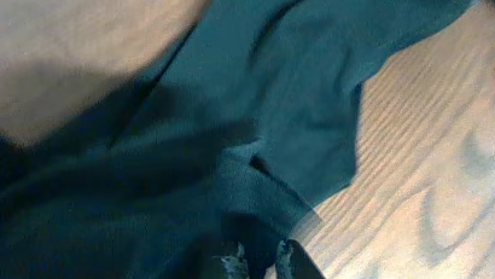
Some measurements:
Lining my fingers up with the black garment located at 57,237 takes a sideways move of 128 millimeters to the left.
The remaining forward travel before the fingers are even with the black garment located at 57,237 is 116 millimeters.
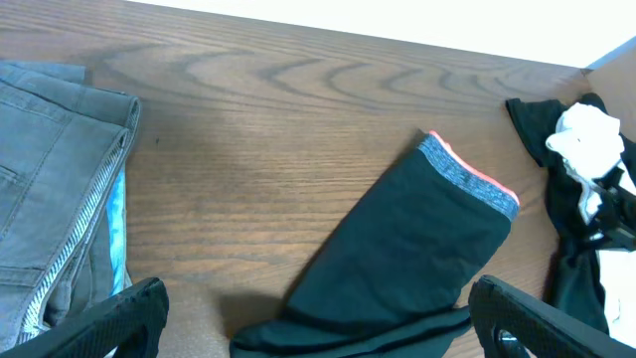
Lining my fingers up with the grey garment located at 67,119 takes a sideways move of 201 millimeters to the left.
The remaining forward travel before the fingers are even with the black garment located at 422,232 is 292 millimeters.
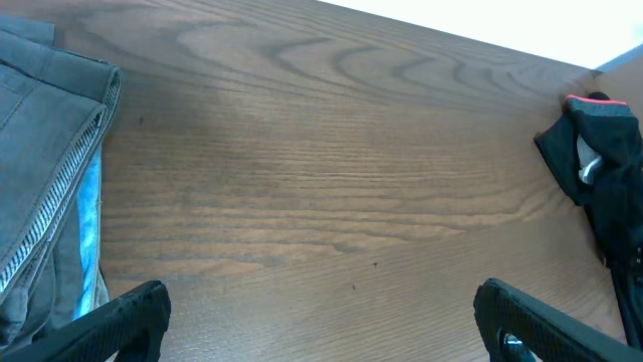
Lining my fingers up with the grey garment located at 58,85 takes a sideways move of 190 millimeters to the left.
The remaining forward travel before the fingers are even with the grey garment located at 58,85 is 166 millimeters.
